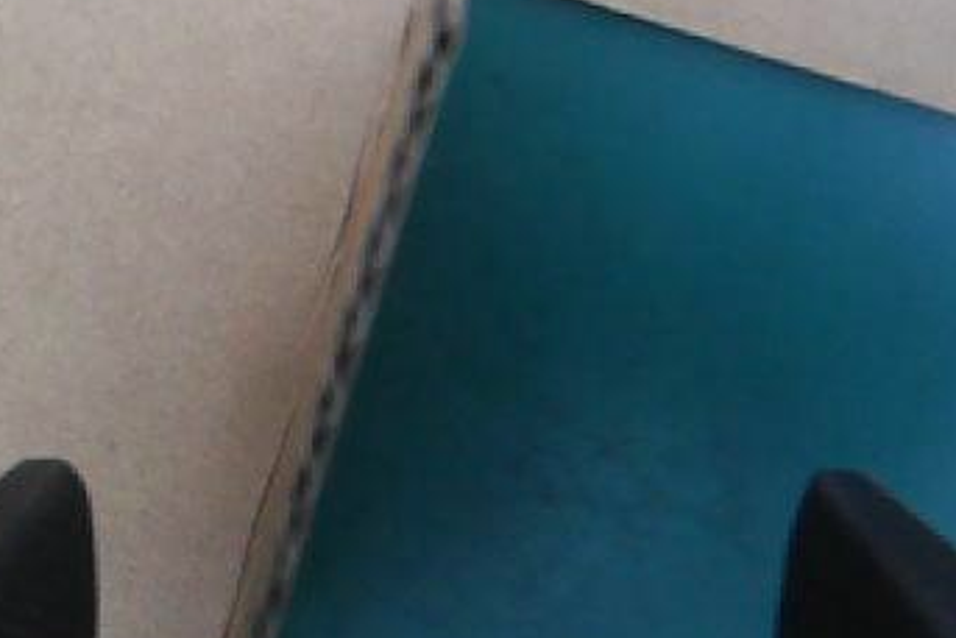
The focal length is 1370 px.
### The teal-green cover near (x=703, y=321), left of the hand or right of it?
right

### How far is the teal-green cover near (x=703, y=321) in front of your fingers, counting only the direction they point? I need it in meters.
0.035 m

